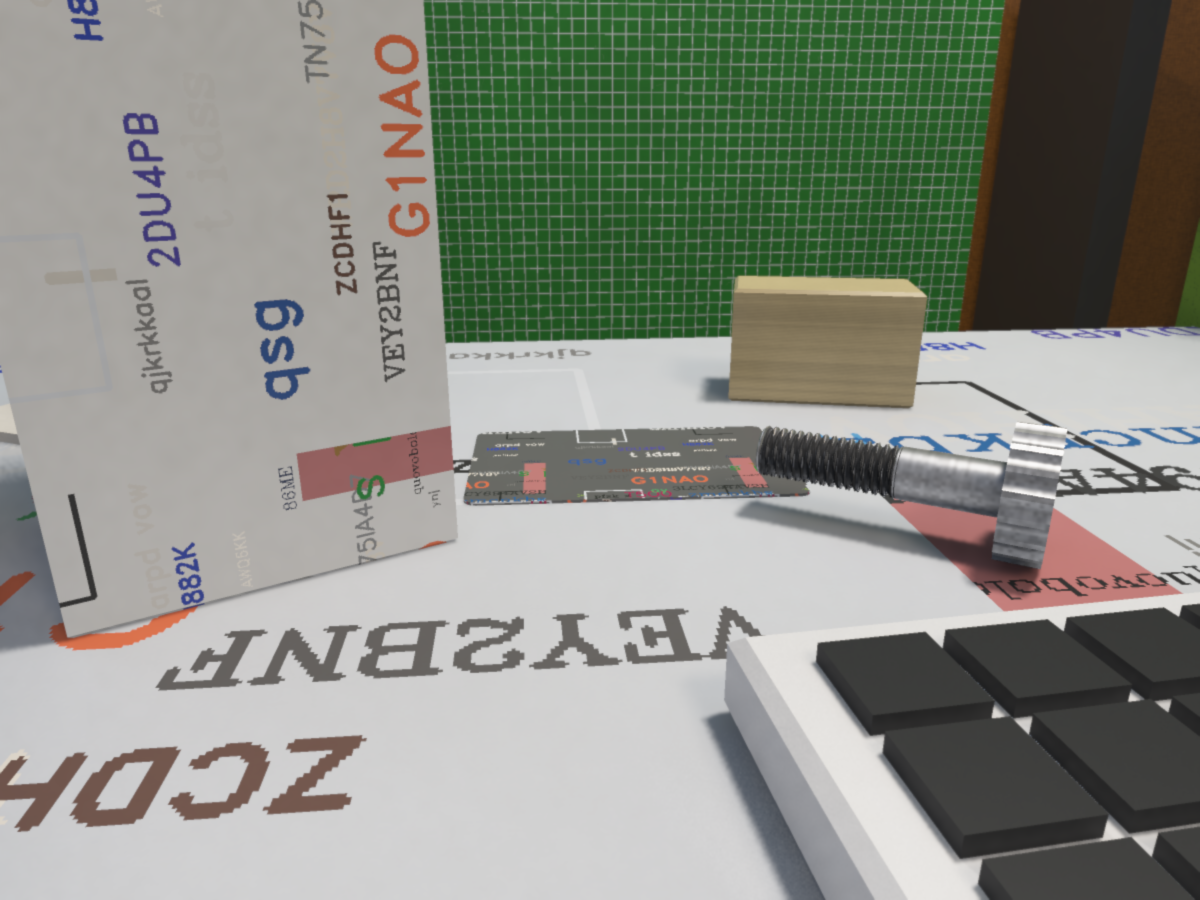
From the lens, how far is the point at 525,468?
224 millimetres

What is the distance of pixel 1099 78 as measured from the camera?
6.637 feet

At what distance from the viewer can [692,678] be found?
0.447ft

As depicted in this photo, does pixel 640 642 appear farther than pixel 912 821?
Yes

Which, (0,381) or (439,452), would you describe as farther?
(0,381)

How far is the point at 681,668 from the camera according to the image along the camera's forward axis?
13.9 cm

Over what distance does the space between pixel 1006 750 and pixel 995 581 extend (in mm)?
80

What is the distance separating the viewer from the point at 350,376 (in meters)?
0.161

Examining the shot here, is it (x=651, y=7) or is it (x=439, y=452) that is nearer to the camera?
(x=439, y=452)

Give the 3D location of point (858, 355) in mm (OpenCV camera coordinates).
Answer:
(84, -31, 274)

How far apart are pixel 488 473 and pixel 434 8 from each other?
0.455m

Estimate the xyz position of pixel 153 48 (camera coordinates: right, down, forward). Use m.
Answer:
(-0.069, -0.062, 0.130)

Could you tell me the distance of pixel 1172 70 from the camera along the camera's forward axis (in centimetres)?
243.8

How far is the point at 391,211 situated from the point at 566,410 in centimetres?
12.8

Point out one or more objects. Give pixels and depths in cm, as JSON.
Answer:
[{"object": "block", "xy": [826, 341], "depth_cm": 27.4}, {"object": "card", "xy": [620, 466], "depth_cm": 22.6}]

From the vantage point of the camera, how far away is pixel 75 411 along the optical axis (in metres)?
0.138

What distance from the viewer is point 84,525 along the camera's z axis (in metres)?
0.143

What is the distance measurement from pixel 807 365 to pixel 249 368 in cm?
18.3
